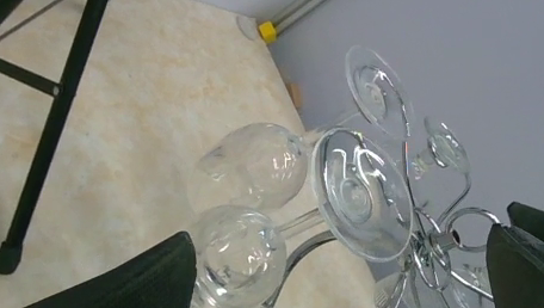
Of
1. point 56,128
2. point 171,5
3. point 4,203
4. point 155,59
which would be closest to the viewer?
point 56,128

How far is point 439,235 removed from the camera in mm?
316

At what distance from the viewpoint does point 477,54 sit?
2.796ft

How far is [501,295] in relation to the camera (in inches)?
4.96

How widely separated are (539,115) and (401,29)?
292 mm

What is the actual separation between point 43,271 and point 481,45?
727 millimetres

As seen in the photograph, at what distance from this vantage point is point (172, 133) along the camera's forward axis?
692mm

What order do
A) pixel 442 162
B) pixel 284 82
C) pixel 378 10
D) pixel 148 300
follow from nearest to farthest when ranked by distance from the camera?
1. pixel 148 300
2. pixel 442 162
3. pixel 378 10
4. pixel 284 82

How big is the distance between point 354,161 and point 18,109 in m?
0.408

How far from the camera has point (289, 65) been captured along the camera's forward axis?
1074 mm

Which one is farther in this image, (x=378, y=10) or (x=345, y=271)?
(x=378, y=10)

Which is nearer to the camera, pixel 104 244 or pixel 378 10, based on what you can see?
pixel 104 244

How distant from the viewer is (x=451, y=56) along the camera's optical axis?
2.883 feet

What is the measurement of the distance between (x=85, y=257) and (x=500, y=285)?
0.460 m

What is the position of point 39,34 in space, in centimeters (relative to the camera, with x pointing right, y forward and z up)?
(-24.9, 60.7, 13.0)

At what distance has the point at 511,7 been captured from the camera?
0.815m

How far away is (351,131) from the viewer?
0.262m

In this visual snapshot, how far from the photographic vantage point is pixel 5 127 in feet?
1.718

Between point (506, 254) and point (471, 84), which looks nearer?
point (506, 254)

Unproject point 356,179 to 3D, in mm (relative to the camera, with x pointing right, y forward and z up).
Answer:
(42, 254, -13)

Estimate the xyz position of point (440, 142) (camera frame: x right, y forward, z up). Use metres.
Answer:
(0.133, 0.393, 0.009)

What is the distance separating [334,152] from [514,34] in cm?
70.4

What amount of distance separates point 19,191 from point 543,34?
76.0 cm
